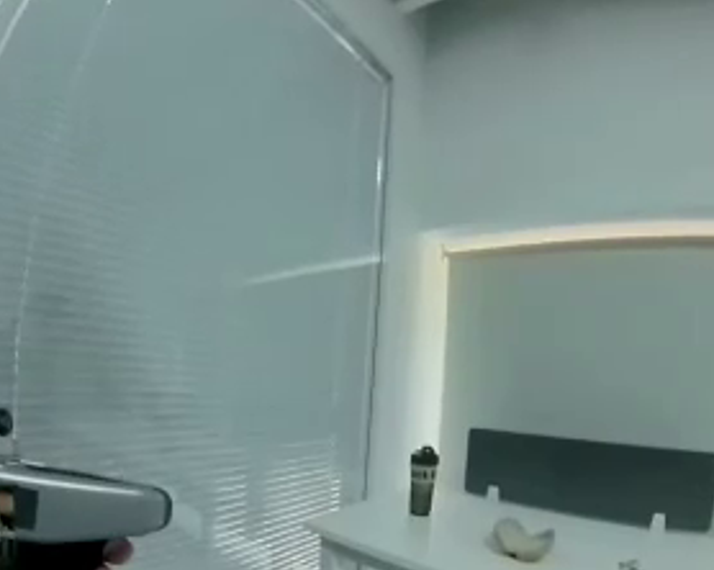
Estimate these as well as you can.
Operator: farther from camera: the surface at column 548, row 109 or the surface at column 263, row 491?
Robot: The surface at column 548, row 109
Operator: farther from camera: the surface at column 21, row 517 or the surface at column 317, row 401?
Robot: The surface at column 317, row 401
Operator: farther from camera: the surface at column 65, row 270 or the surface at column 679, row 468?
Robot: The surface at column 679, row 468
Operator: what depth is the surface at column 255, row 39 at
Robot: 109 cm
Operator: distance from the surface at column 317, row 401 to the surface at column 255, row 39?
Robot: 108 cm
Operator: how far is it the surface at column 548, row 109 to the surface at column 263, row 491
Robot: 173 cm
Operator: Let me check the distance from the surface at column 679, row 468 to the surface at column 21, row 517.
Robot: 137 cm
